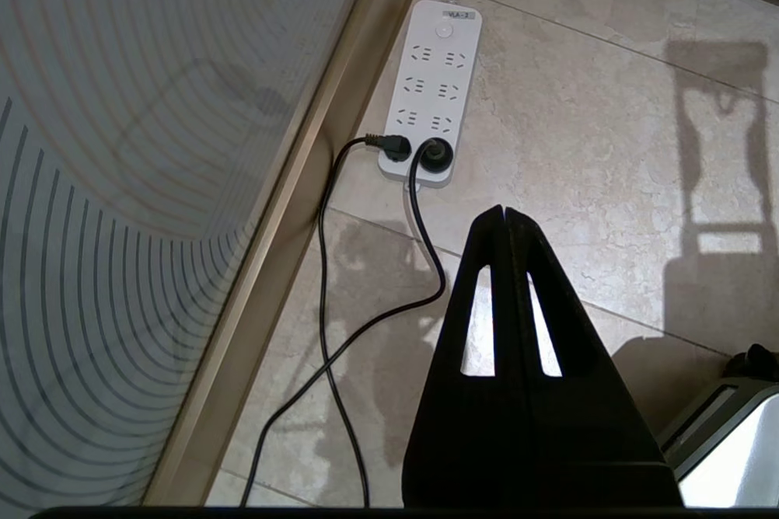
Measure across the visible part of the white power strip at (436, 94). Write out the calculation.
True size ≈ 8.8 cm
Edges: (395, 85), (466, 101)
Size in pixels = √((466 - 395)² + (101 - 85)²) = 73 px
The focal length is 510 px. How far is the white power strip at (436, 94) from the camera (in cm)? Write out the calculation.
Depth = focal length × true size / size in pixels = 510 × 8.8 / 73 = 61.5 cm
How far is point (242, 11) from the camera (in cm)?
35.9
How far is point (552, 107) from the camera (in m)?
0.638
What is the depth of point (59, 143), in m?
0.256
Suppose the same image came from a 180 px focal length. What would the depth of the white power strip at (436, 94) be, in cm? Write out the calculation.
Depth = focal length × true size / size in pixels = 180 × 8.8 / 73 = 21.7 cm
